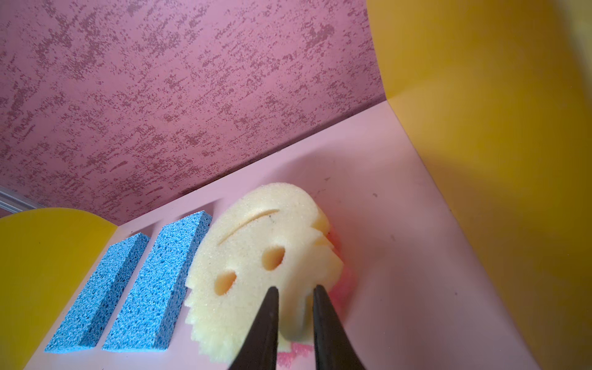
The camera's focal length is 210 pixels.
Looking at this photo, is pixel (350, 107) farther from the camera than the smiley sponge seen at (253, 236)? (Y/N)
Y
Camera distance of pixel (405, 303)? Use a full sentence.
The camera is separated from pixel (405, 303) by 10.6 centimeters.
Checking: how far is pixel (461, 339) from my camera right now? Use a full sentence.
Pixel (461, 339) is at a depth of 8.9 centimeters.
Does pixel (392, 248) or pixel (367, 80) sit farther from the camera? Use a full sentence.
Comparing how far pixel (392, 248) and pixel (367, 80) are from the camera, the farther is pixel (367, 80).
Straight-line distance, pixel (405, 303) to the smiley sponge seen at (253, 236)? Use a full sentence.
A straight line from pixel (405, 303) to the smiley sponge seen at (253, 236) would be 9.0 centimeters long.
